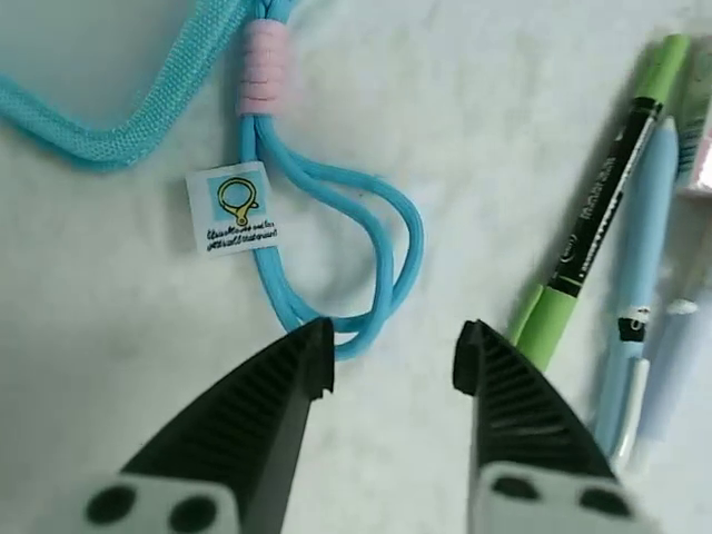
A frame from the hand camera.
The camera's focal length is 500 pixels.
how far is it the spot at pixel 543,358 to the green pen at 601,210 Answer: roughly 5.9 cm
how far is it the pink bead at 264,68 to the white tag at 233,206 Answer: roughly 4.7 cm
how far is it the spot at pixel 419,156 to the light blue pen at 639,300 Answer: roughly 9.8 cm
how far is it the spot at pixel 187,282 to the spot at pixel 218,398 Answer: roughly 8.2 cm
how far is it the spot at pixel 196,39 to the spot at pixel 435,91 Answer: roughly 8.2 cm
